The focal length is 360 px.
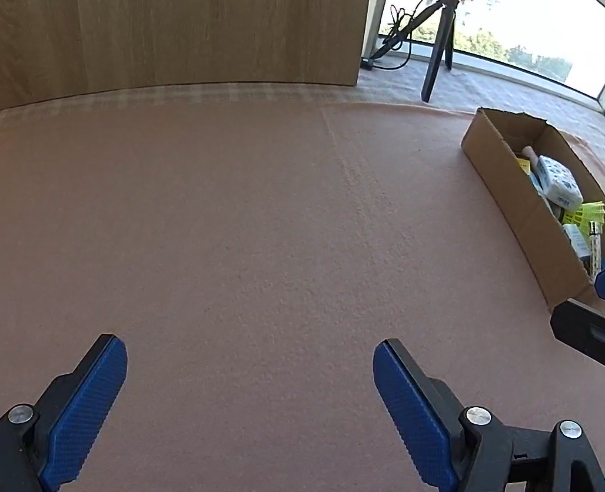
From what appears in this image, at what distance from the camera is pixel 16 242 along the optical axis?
0.26 m

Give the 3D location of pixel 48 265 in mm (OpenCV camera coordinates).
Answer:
(-215, 18, 254)

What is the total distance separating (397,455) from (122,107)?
1.538 ft

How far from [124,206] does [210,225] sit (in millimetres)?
86

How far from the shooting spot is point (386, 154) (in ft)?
1.33

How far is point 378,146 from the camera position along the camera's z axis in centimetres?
41.4

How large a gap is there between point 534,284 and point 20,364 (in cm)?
48.3

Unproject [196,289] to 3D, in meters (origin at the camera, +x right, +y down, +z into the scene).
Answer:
(-0.082, 0.034, 0.270)

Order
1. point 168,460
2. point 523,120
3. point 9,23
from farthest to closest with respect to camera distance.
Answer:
point 523,120 → point 9,23 → point 168,460

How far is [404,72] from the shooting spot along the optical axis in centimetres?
56.4

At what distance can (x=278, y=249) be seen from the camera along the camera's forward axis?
0.31 meters

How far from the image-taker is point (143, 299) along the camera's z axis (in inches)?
10.11

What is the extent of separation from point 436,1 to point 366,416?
0.57 metres

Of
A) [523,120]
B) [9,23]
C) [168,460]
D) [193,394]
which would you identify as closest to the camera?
[168,460]

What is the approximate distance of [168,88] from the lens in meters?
0.43

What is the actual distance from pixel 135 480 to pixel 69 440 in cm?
16.7

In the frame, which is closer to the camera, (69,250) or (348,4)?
(69,250)

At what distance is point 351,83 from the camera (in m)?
0.49

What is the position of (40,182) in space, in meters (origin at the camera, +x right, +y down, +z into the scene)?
(-0.272, -0.067, 0.302)

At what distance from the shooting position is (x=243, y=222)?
31.7cm

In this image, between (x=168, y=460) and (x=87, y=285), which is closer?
(x=168, y=460)

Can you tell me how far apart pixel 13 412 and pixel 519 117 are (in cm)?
57.7
